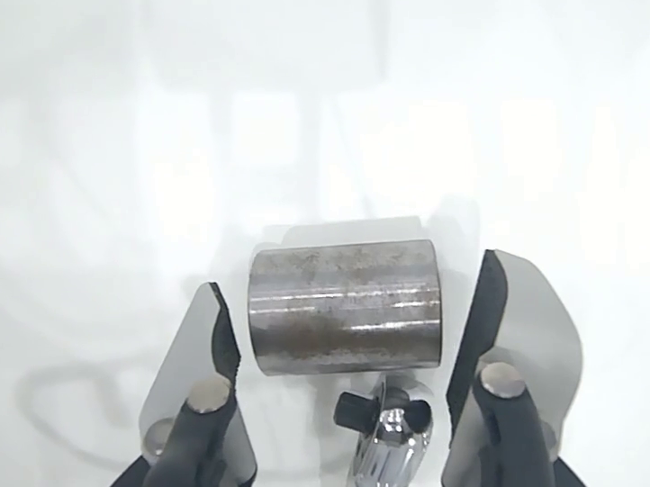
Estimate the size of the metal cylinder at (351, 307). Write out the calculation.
Real size: about 5.1 cm
Opposite edges: (249, 313), (440, 302)
Size in pixels = sqrt((440 - 249)^2 + (313 - 302)^2) = 191 px
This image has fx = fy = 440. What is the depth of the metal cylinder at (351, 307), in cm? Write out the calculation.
Distance from the camera = focal length * real size / size in pixels = 440 * 5.1 / 191 = 11.7 cm
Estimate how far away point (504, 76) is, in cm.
12.1
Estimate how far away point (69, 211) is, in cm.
13.9
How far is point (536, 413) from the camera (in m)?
0.080
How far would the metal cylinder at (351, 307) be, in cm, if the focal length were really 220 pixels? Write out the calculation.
Distance from the camera = focal length * real size / size in pixels = 220 * 5.1 / 191 = 5.9 cm
